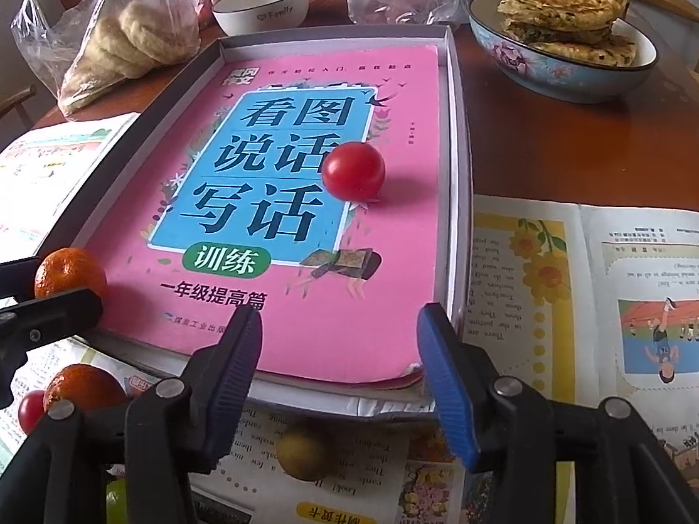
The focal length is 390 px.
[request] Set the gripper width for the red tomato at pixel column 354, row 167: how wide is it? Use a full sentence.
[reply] The real width of the red tomato at pixel column 354, row 167 is roughly 3 cm.
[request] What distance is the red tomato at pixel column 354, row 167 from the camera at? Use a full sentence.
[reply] The depth of the red tomato at pixel column 354, row 167 is 19 cm.
